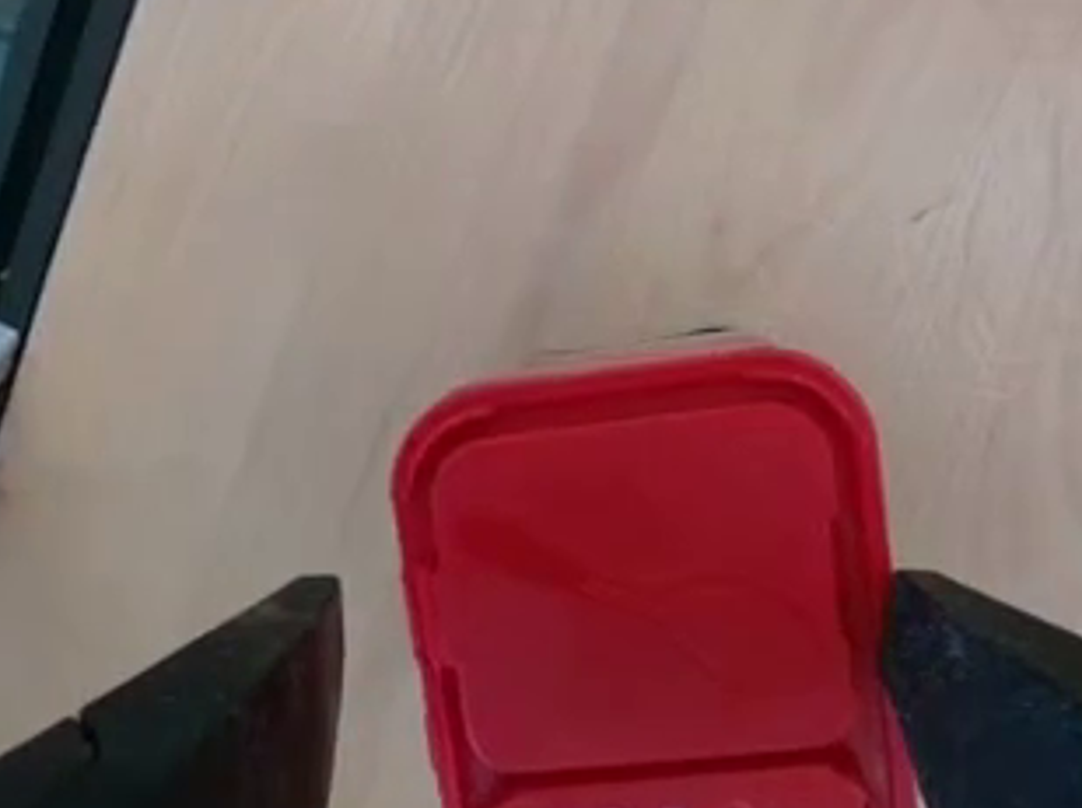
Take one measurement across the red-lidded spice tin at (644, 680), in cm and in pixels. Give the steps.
Real size ≈ 4.3 cm
Edges: (426, 707), (878, 652)
Apparent size = √((878 - 426)² + (707 - 652)²) = 455 px
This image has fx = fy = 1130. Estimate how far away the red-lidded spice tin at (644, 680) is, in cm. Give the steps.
Distance = focal length × real size / apparent size = 1130 × 4.3 / 455 = 10.7 cm
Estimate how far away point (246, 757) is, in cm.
7.8
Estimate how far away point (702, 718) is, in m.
0.10
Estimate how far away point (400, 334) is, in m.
0.19
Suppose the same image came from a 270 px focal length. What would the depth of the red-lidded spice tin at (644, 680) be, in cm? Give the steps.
Distance = focal length × real size / apparent size = 270 × 4.3 / 455 = 2.6 cm
